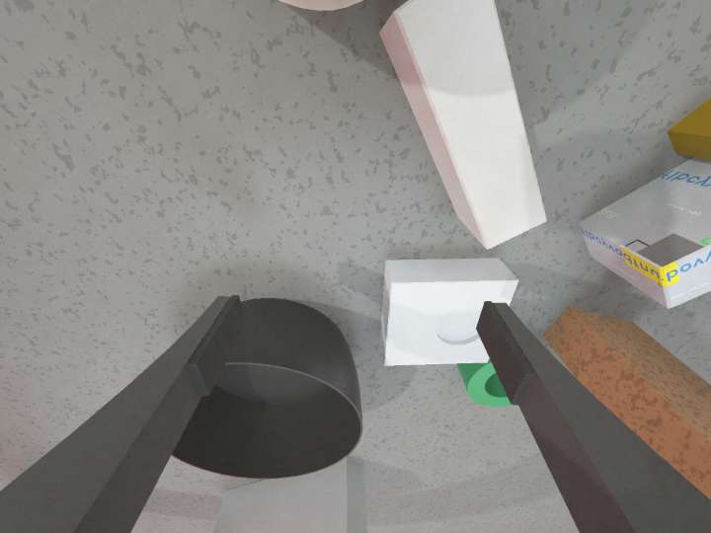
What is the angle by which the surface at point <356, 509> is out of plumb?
0 degrees
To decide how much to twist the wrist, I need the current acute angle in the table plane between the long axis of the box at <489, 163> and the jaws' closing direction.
59 degrees
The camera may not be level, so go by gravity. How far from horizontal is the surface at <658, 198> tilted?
90 degrees
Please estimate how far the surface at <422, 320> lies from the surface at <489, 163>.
82 mm
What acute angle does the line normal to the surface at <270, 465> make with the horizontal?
1 degree
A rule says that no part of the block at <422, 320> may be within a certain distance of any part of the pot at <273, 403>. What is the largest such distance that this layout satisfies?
16 mm
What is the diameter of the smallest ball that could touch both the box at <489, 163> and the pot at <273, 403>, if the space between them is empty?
86 mm
